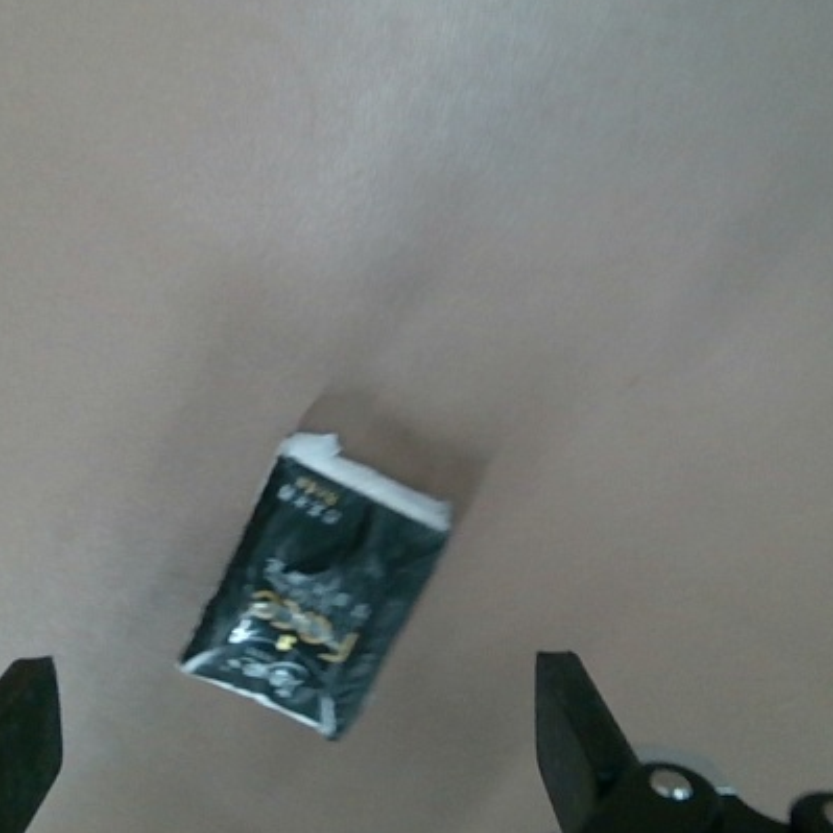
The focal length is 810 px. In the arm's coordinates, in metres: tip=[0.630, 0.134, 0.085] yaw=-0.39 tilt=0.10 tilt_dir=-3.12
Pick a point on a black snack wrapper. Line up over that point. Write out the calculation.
Black snack wrapper: at (330, 568)
Spot straight below the gripper: (329, 560)
Error right in the image ≈ 0.001 m
Error up in the image ≈ -0.003 m
Image right, in the arm's axes = (cos(yaw), sin(yaw)) = (cos(-0.39), sin(-0.39)) = (0.925, -0.380)
Image up, in the arm's axes = (-sin(yaw), cos(yaw)) = (0.380, 0.925)
Move = error right × image right + error up × image up = 0.001 × (0.925, -0.380) + (-0.003) × (0.380, 0.925) = (0.000, -0.003) m
New position = tip + move = (0.630, 0.134) + (0.000, -0.003) = (0.630, 0.131) m
Length of the move = √(0.000² + (-0.003)²) = 0.003 m
Lined up before moving (within 0.02 m)? 0.003 < 0.02, so yes
